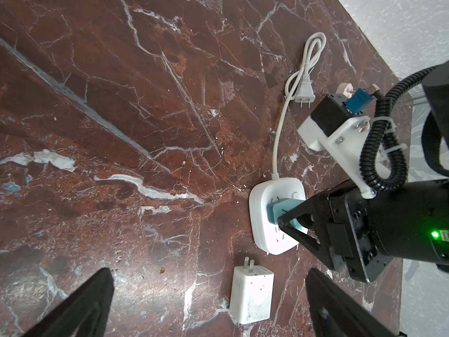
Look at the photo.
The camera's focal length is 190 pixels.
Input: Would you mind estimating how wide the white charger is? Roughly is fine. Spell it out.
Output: Six centimetres
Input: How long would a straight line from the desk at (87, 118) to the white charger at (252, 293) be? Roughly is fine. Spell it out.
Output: Twenty-seven centimetres
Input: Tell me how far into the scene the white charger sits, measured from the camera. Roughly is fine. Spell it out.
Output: Twenty-five centimetres
